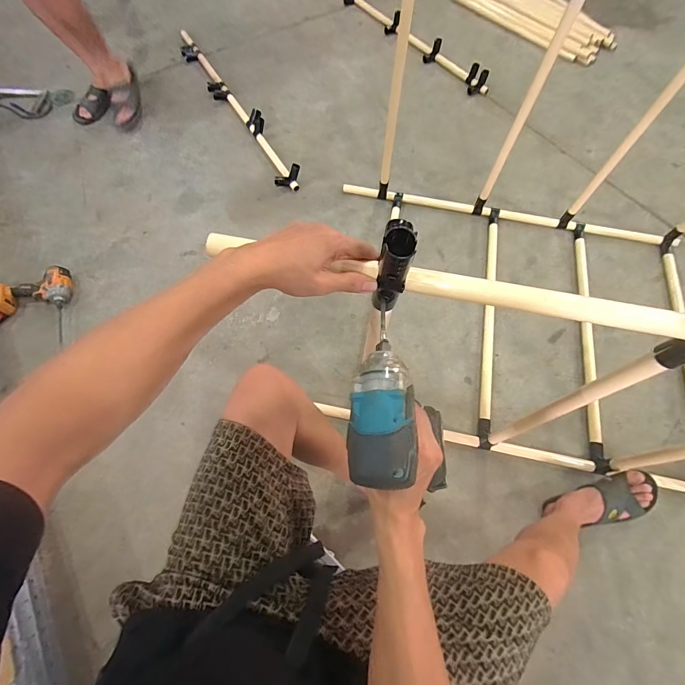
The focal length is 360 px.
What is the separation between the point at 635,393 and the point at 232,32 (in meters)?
2.287

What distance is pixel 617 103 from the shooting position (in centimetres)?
157.2

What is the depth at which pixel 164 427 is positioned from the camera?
0.981m

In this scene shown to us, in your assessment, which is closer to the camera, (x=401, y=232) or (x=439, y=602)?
(x=401, y=232)

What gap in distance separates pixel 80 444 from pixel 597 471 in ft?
3.658

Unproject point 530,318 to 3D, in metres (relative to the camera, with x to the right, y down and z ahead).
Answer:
(0.588, -0.074, 1.123)

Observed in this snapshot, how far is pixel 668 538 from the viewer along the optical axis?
2.819 feet

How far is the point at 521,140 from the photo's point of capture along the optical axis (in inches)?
58.93

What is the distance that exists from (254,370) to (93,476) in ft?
2.174

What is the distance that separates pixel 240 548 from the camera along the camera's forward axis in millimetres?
462

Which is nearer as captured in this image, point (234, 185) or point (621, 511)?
point (621, 511)

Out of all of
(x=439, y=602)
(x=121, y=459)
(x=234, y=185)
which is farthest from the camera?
(x=234, y=185)

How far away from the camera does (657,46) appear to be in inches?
67.03

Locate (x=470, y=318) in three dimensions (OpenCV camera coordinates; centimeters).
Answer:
(39.9, -7.4, 112.1)

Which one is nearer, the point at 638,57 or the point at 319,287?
the point at 319,287

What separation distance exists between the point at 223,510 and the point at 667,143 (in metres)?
2.042

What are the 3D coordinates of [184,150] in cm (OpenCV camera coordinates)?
(-64.0, -78.0, 145.5)

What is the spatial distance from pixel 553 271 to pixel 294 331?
0.868 m

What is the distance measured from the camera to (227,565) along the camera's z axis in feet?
1.466

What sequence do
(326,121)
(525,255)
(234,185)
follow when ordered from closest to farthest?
(525,255) → (234,185) → (326,121)

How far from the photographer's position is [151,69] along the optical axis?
160.0 centimetres

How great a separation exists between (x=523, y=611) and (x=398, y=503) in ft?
0.909

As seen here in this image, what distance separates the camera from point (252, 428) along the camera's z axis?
1.754ft
